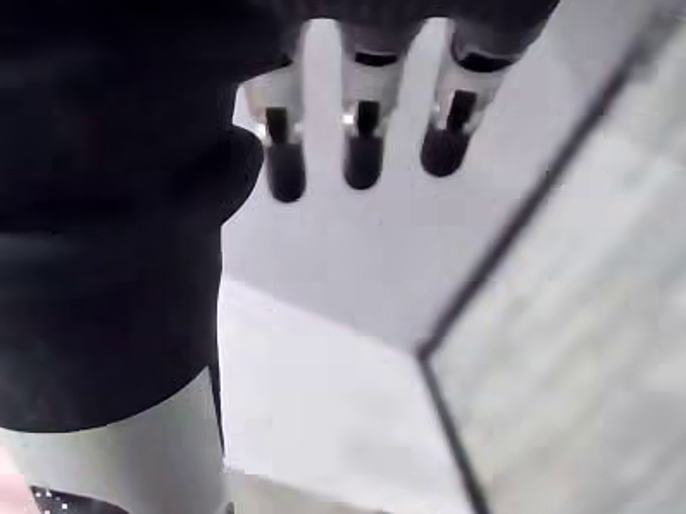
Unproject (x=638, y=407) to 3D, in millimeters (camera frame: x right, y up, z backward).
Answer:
(442, -225, -746)

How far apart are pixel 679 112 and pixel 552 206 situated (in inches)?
11.87

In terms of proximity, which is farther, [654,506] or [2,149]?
[654,506]

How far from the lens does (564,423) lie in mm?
860

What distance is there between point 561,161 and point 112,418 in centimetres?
124.7

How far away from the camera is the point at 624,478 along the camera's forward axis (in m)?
0.719

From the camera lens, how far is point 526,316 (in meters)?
1.054

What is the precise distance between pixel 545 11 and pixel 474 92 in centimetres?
6.5

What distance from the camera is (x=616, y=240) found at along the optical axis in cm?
91.4

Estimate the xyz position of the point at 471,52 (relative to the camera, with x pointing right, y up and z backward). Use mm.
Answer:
(30, 48, -121)

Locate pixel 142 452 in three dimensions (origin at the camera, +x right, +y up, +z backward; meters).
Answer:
(-0.027, -0.026, -0.070)

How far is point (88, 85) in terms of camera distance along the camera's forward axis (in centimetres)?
4.4

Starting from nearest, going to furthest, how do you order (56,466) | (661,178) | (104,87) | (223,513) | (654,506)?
(104,87), (56,466), (223,513), (654,506), (661,178)

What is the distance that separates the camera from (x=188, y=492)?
8.2 centimetres

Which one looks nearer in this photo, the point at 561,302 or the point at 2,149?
the point at 2,149

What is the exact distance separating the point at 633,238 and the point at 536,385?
1.036ft

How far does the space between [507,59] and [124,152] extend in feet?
0.355

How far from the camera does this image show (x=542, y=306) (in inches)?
40.38

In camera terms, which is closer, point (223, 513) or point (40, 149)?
point (40, 149)

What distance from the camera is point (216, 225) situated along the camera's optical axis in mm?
64

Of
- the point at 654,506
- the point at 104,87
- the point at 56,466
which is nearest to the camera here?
the point at 104,87

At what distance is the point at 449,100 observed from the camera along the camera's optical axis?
0.155m

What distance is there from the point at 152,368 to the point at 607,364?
905 mm
